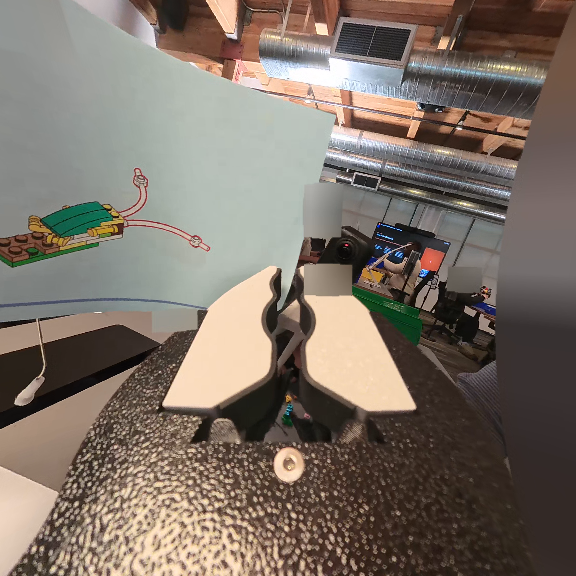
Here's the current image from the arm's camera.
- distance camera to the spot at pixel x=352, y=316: 4 inches.
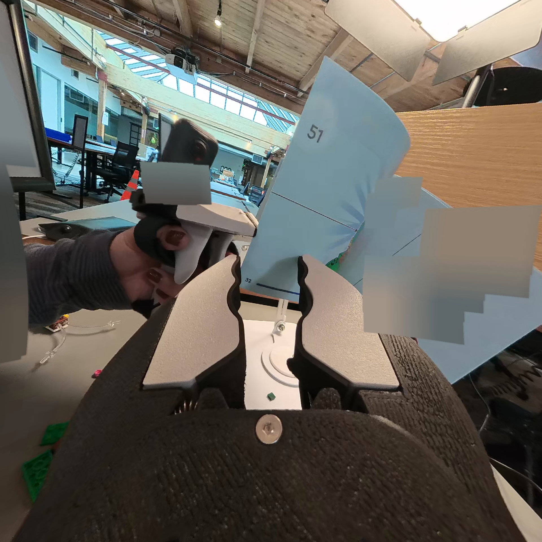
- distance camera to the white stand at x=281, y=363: 14 inches.
